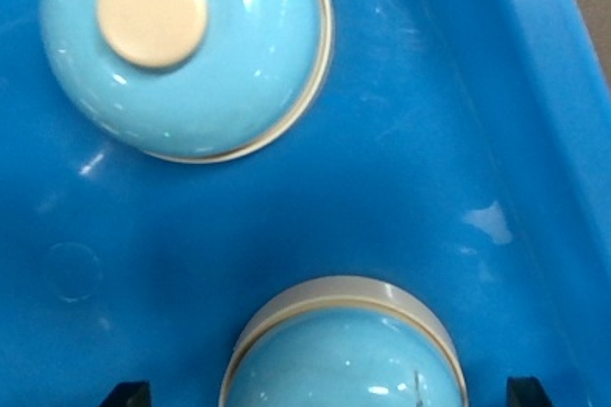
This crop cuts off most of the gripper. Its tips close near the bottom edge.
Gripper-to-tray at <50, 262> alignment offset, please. The sideways and vertical offset from the gripper's axis to the tray at <50, 262> is 2.9 inches left and 1.4 inches up.
